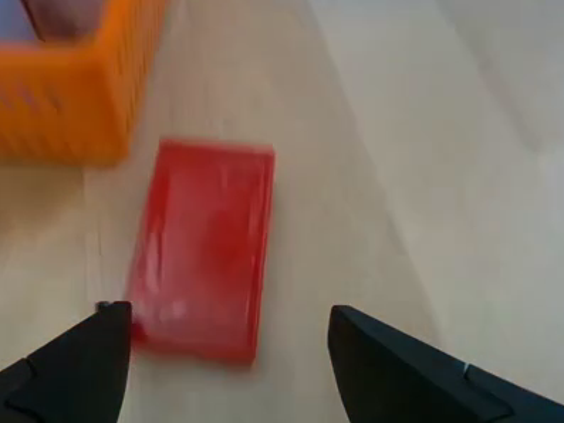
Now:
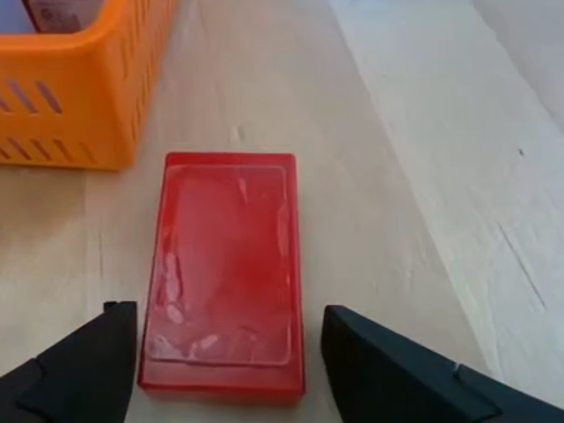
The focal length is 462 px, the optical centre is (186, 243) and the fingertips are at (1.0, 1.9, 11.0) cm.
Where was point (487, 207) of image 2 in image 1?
[447, 198]
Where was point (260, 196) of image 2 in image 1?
[239, 187]
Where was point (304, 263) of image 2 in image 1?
[275, 246]
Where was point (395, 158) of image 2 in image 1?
[364, 151]
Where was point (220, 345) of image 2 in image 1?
[191, 313]
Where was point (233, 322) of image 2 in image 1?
[203, 294]
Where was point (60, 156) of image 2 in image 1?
[60, 150]
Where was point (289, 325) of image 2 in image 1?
[248, 297]
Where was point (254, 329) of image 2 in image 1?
[220, 299]
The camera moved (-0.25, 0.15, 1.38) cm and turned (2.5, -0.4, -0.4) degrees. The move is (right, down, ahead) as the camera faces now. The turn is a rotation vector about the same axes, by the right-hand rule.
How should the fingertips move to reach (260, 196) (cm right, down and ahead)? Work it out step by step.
Match in image 1: (239, 187)
Lens distortion: small
Without the rotation = (239, 187) rotated by (-2.5, 0.4, 0.4) degrees = (242, 208)
Disparity in x = 242 - 260 = -18 px
Pixels from centre = 242 - 186 = 56 px
Depth = (focal length * move right - pixels from centre * move ahead) / disparity = (462 * (-0.25) - 56 * 1.38) / (-18) = (-115.5 - 77.28) / (-18) = -192.78 / (-18) = 10.7 cm
Right of the camera = (x - centre x) * depth / focal length = (260 - 186) * 10.7 / 462 = 1.7 cm
Down from the camera = (y - centre y) * depth / focal length = (196 - 243) * 10.7 / 462 = -1.1 cm
From the fingertips = (right, down, depth) - fingertips = (1.7, -1.1, 10.7) - (1.0, 1.9, 11.0) = (0.7, -3.0, -0.3) cm
Between the fingers? no
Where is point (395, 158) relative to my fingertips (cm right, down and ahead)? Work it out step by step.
Match in image 1: (364, 151)
Lens distortion: small
Without the rotation = (364, 151) rotated by (-2.5, 0.4, 0.4) degrees = (367, 173)
Disparity in x = 367 - 395 = -28 px
Pixels from centre = 367 - 186 = 181 px
Depth = (focal length * move right - pixels from centre * move ahead) / disparity = (462 * (-0.25) - 181 * 1.38) / (-28) = (-115.5 - 249.78) / (-28) = -365.28 / (-28) = 13.0 cm
Right of the camera = (x - centre x) * depth / focal length = (395 - 186) * 13.0 / 462 = 5.9 cm
Down from the camera = (y - centre y) * depth / focal length = (158 - 243) * 13.0 / 462 = -2.4 cm
From the fingertips = (right, down, depth) - fingertips = (5.9, -2.4, 13.0) - (1.0, 1.9, 11.0) = (4.9, -4.3, 2.0) cm
Between the fingers? no
